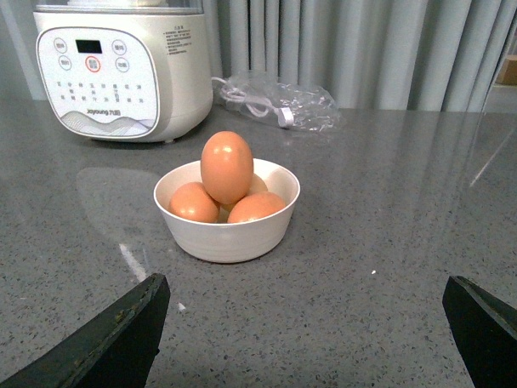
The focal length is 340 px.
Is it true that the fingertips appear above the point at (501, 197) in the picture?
No.

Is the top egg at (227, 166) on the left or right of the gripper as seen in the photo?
Left.

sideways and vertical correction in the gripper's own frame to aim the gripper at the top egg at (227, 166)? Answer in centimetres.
Left 4.3 centimetres, down 3.3 centimetres.

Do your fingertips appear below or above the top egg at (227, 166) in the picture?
Below.

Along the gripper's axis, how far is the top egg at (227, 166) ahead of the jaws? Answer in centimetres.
16.5 centimetres.

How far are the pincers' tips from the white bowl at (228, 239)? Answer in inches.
5.8 inches.

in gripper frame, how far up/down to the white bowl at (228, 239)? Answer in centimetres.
Down 7.1 centimetres.

